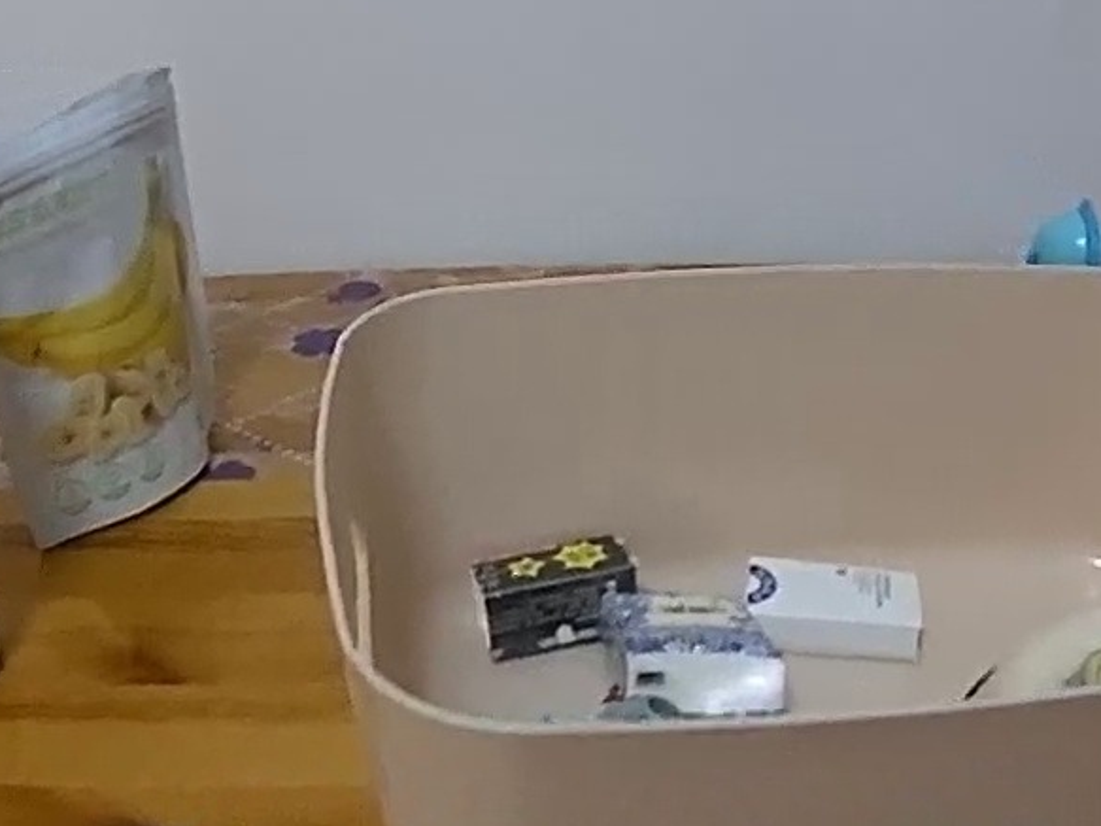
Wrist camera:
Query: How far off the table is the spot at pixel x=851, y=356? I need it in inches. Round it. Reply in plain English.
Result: Measured up from the table, the spot at pixel x=851, y=356 is at 3 inches.
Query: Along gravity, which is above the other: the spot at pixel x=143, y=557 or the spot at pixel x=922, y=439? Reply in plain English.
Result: Of the spot at pixel x=143, y=557 and the spot at pixel x=922, y=439, the spot at pixel x=922, y=439 is higher.
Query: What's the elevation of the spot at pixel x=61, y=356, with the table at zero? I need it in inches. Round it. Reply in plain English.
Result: The spot at pixel x=61, y=356 is 3 inches above the table.
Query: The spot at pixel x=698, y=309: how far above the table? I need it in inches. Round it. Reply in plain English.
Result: Relative to the table, the height of the spot at pixel x=698, y=309 is 4 inches.
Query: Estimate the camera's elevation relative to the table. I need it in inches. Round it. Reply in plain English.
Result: The lens's height over the table is 12 inches.
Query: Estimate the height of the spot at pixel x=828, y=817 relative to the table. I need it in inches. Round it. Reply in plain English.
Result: Relative to the table, the height of the spot at pixel x=828, y=817 is 4 inches.
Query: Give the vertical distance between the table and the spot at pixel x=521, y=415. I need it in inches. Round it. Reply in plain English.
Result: Relative to the table, the height of the spot at pixel x=521, y=415 is 3 inches.
